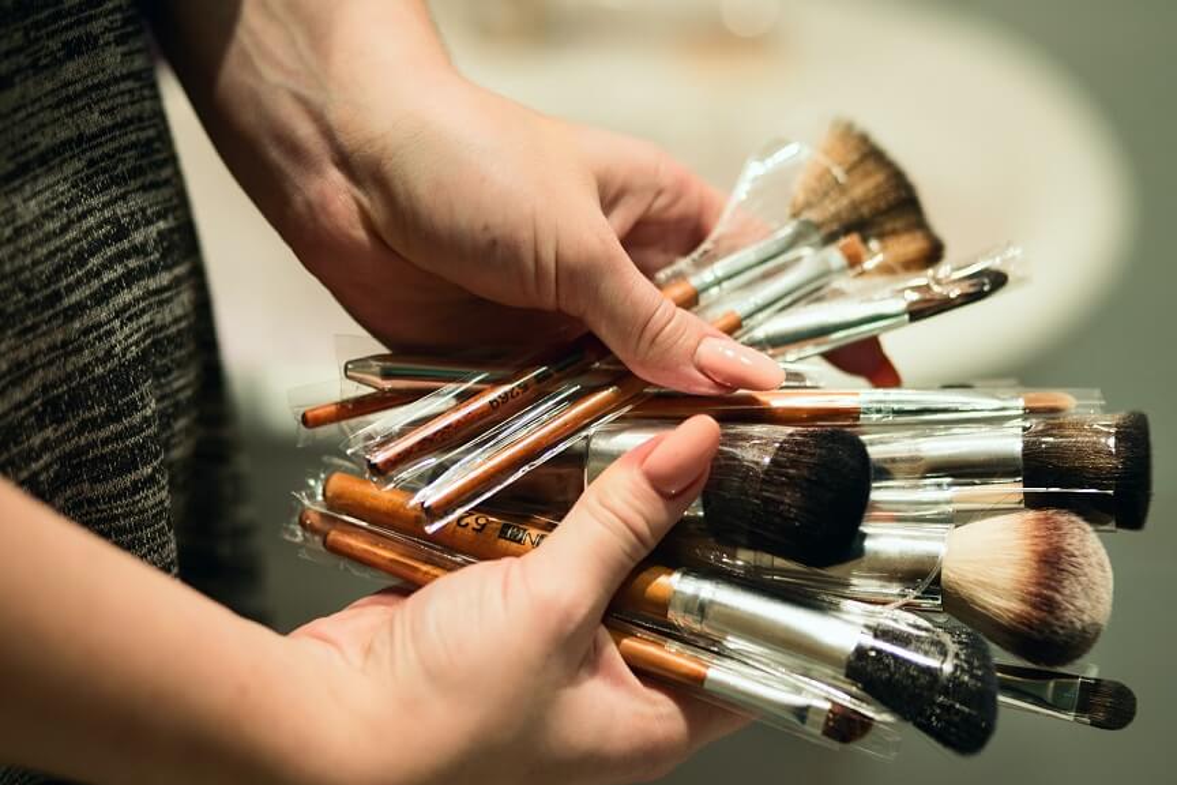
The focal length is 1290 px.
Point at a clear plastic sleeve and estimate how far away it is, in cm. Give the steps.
Location: (634, 641)
Endpoints: (299, 518), (895, 743)
Size in the image = √((895 − 299)² + (743 − 518)²) = 637 px
True size ≈ 16.7 cm
Depth = focal length × true size / size in the image = 1290 × 16.7 / 637 = 33.8 cm
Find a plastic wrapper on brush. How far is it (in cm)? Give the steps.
Location: (764, 628)
Endpoints: (323, 487), (993, 705)
Size in the image = √((993 − 323)² + (705 − 487)²) = 705 px
True size ≈ 18.0 cm
Depth = focal length × true size / size in the image = 1290 × 18.0 / 705 = 32.9 cm
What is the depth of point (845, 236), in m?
0.432
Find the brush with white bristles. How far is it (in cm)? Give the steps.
Location: (966, 571)
Endpoints: (664, 543), (1109, 592)
Size in the image = √((1109 − 664)² + (592 − 543)²) = 448 px
True size ≈ 11.7 cm
Depth = focal length × true size / size in the image = 1290 × 11.7 / 448 = 33.7 cm
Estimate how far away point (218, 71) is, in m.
0.413
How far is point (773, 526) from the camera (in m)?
0.328
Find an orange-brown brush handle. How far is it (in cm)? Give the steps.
Location: (431, 571)
Endpoints: (300, 522), (704, 678)
Size in the image = √((704 − 300)² + (678 − 522)²) = 433 px
True size ≈ 12.4 cm
Depth = focal length × true size / size in the image = 1290 × 12.4 / 433 = 36.9 cm
